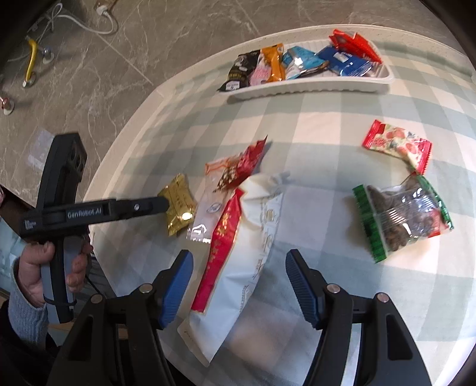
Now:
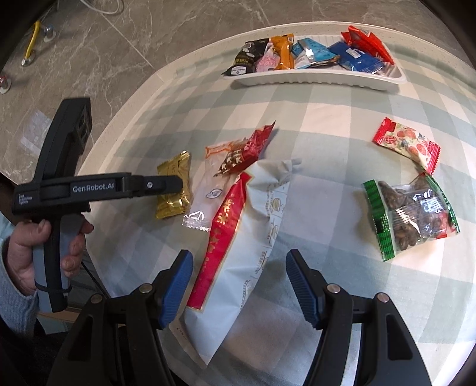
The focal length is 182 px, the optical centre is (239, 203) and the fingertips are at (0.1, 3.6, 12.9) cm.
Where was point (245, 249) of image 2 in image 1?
[243, 257]
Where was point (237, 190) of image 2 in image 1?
[233, 205]
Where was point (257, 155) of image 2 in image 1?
[251, 170]
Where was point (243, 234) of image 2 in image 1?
[240, 244]
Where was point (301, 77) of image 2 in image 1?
[292, 87]
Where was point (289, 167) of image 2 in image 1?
[279, 180]
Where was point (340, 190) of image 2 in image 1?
[331, 196]
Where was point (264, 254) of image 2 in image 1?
[260, 261]
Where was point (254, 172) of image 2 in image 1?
[247, 187]
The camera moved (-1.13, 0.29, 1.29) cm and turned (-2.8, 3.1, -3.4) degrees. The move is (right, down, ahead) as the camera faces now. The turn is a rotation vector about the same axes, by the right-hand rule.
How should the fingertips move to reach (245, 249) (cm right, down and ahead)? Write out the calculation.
Match in image 1: (243, 257)
Lens distortion: small
Without the rotation = (243, 257) rotated by (2.8, -3.1, 3.4) degrees = (230, 247)
Shift in x = 230 - 245 = -15 px
Pixels from centre = 230 - 239 = -9 px
Depth = (focal length * move right - pixels from centre * move ahead) / shift = (182 * (-1.13) - (-9) * 1.29) / (-15) = (-205.66 - (-11.61)) / (-15) = -194.05 / (-15) = 12.9 cm
Right of the camera = (x - centre x) * depth / focal length = (245 - 239) * 12.9 / 182 = 0.4 cm
Down from the camera = (y - centre y) * depth / focal length = (249 - 203) * 12.9 / 182 = 3.3 cm
Offset = (right, down, depth) - fingertips = (0.4, 3.3, 12.9) - (0.1, 3.6, 12.9) = (0.3, -0.3, 0.0) cm
Between the fingers? yes
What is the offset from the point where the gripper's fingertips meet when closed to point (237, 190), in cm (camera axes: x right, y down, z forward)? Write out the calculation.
Match in image 1: (233, 205)
Lens distortion: small
Without the rotation = (233, 205) rotated by (2.8, -3.1, 3.4) degrees = (223, 195)
Shift in x = 223 - 237 = -14 px
Pixels from centre = 223 - 239 = -16 px
Depth = (focal length * move right - pixels from centre * move ahead) / shift = (182 * (-1.13) - (-16) * 1.29) / (-14) = (-205.66 - (-20.64)) / (-14) = -185.02 / (-14) = 13.2 cm
Right of the camera = (x - centre x) * depth / focal length = (237 - 239) * 13.2 / 182 = -0.1 cm
Down from the camera = (y - centre y) * depth / focal length = (190 - 203) * 13.2 / 182 = -0.9 cm
Offset = (right, down, depth) - fingertips = (-0.1, -0.9, 13.2) - (0.1, 3.6, 12.9) = (-0.2, -4.5, 0.3) cm
Between the fingers? no
